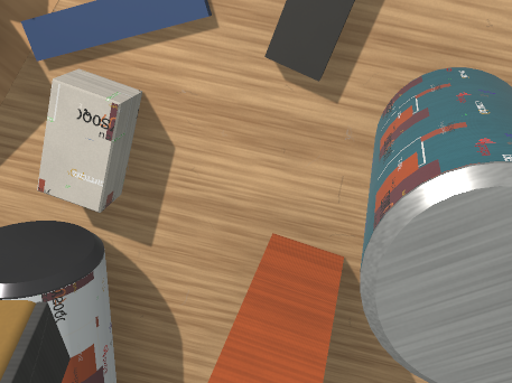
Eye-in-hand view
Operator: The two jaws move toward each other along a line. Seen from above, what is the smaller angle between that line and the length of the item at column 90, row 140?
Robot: approximately 73 degrees
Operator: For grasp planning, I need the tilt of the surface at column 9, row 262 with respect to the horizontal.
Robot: approximately 90 degrees
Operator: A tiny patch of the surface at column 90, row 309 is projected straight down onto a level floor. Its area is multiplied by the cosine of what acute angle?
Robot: approximately 77 degrees
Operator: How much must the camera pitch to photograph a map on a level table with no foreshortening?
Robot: approximately 26 degrees
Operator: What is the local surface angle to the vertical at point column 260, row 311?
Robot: approximately 0 degrees
